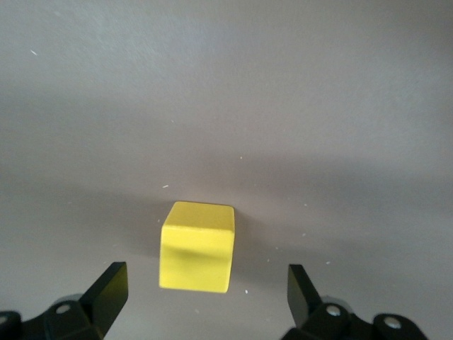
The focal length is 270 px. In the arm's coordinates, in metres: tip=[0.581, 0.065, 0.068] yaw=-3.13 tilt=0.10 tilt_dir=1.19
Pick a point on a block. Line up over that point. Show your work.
Block: pixel (197, 247)
Where the gripper would land: (213, 251)
Gap right in the picture ~ -0.011 m
Gap up in the picture ~ 0.002 m
Picture right, in the arm's axes = (cos(yaw), sin(yaw)) = (cos(-3.13), sin(-3.13)) = (-1.000, -0.012)
Picture up, in the arm's axes = (-sin(yaw), cos(yaw)) = (0.012, -1.000)
Move = gap right * picture right + gap up * picture up = -0.011 * (-1.000, -0.012) + 0.002 * (0.012, -1.000) = (0.011, -0.002) m
New position = tip + move = (0.581, 0.065) + (0.011, -0.002) = (0.592, 0.063) m
Length of the move = sqrt(0.011**2 + (-0.002)**2) = 0.011 m
Lined up before moving (within 0.02 m)? 0.011 < 0.02, so yes
